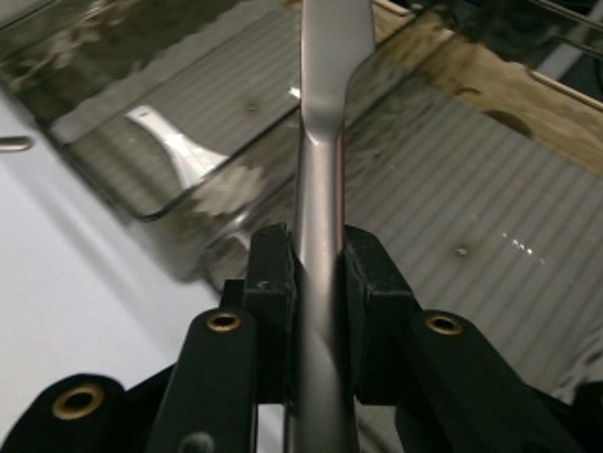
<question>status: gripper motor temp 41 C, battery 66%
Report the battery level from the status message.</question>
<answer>The battery level is 66%.</answer>
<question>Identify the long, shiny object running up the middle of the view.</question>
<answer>It is a metal table knife.</answer>
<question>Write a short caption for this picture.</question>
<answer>Gripper holding a knife above clear bins</answer>
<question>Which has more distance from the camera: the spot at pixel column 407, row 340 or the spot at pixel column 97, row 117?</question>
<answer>the spot at pixel column 97, row 117</answer>
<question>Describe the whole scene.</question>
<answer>A black two-fingered gripper holds a silver metal knife upright in the middle of the view. Behind it are clear containers with ridged bottoms, one with a white utensil in it, next to a plain white surface.</answer>
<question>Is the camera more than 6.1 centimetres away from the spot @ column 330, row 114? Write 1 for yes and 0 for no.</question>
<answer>1</answer>
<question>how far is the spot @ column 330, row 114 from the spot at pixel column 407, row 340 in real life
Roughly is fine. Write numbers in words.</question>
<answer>nine centimetres</answer>
